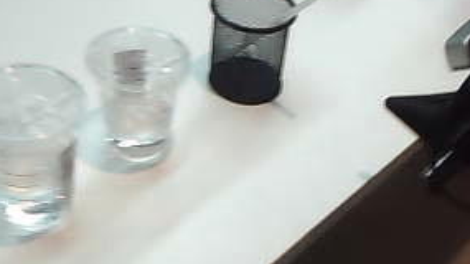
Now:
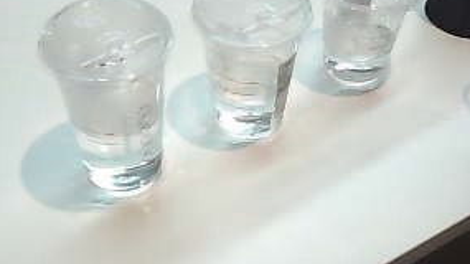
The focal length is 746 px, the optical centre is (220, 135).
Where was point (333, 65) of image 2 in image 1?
[118, 143]
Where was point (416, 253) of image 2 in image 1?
out of view
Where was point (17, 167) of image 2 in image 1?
out of view
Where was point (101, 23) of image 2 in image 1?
out of view
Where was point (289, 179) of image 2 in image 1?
out of view
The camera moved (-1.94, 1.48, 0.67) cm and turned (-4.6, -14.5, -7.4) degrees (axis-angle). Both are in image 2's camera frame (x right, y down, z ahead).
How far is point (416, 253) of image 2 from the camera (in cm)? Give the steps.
Match in image 1: out of view, so can't triangulate
Depth ≈ 59.8 cm
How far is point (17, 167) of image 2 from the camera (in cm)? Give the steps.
Match in image 1: out of view, so can't triangulate
Depth ≈ 64.6 cm
